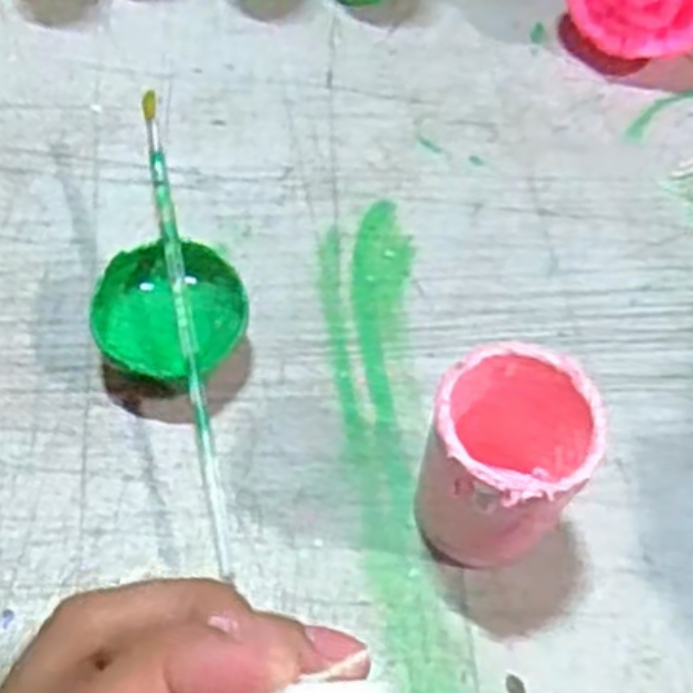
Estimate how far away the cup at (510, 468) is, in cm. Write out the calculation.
Opposite edges: (506, 342), (506, 565)
Actual size: about 7.0 cm
Apparent size = 565 - 342 = 223 px
Focal length: about 1010 px
Depth = focal length * actual size / apparent size = 1010 * 7.0 / 223 = 31.7 cm
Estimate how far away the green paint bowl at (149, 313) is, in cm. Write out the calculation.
Opposite edges: (88, 314), (249, 314)
Actual size: about 5.8 cm
Apparent size = 249 - 88 = 161 px
Depth = focal length * actual size / apparent size = 1010 * 5.8 / 161 = 36.4 cm
